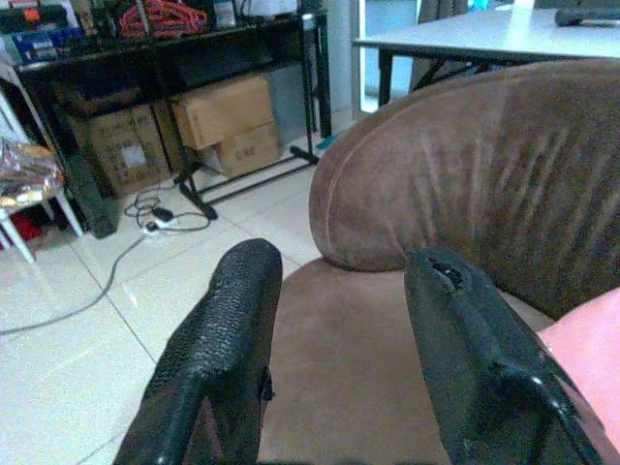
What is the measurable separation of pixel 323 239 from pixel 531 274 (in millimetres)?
358

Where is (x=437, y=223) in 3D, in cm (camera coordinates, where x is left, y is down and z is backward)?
(-21.7, -1.7, -71.0)

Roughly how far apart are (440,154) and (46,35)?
5.677ft

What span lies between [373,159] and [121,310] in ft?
3.330

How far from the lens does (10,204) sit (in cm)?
140.7

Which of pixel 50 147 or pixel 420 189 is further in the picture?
pixel 50 147

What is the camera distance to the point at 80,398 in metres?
1.017

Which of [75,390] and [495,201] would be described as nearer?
[495,201]

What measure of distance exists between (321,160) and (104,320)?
944mm

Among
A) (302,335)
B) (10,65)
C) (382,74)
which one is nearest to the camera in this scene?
(302,335)

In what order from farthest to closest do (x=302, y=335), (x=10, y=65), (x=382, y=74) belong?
(x=10, y=65) > (x=382, y=74) > (x=302, y=335)

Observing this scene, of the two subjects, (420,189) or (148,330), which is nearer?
(420,189)

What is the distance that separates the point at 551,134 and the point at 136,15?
1469mm

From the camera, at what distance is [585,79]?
59.0 cm

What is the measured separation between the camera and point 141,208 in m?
1.826

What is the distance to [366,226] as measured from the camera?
713mm

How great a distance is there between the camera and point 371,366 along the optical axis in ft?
1.808

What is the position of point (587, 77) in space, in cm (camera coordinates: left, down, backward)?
(-40.5, -23.2, -59.0)

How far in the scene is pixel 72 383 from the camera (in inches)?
41.73

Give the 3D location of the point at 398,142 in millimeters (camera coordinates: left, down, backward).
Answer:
(-142, -155, -683)

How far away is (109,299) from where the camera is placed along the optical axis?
1327 mm

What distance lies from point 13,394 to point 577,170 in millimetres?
1381

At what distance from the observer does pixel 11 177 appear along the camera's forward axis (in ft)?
4.559
